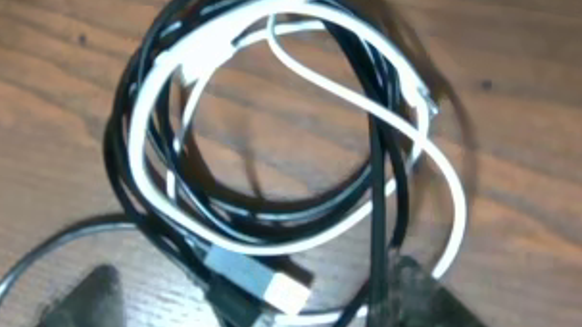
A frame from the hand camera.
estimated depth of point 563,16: 0.22 m
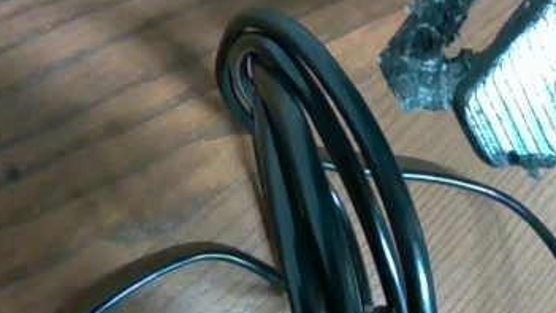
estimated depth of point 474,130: 0.08 m
